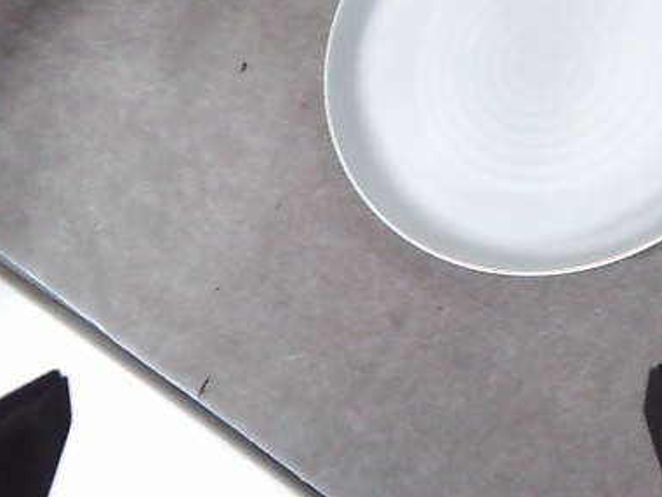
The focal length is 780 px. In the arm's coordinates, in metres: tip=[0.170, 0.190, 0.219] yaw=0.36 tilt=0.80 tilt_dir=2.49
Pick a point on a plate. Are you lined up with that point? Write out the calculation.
Plate: at (562, 54)
Where the gripper would land, going straight down: (609, 419)
Offset right in the image ~ -0.006 m
Offset up in the image ~ 0.145 m
Image right, in the arm's axes = (cos(yaw), sin(yaw)) = (cos(0.36), sin(0.36)) = (0.936, 0.352)
Image up, in the arm's axes = (-sin(yaw), cos(yaw)) = (-0.352, 0.936)
Move = offset right * image right + offset up * image up = -0.006 * (0.936, 0.352) + 0.145 * (-0.352, 0.936) = (-0.057, 0.134) m
Goal = tip + move = (0.170, 0.190) + (-0.057, 0.134) = (0.113, 0.324) m
Length of the move = sqrt((-0.057)**2 + 0.134**2) = 0.146 m
Lined up (within 0.02 m)? 0.146 >= 0.02, so no
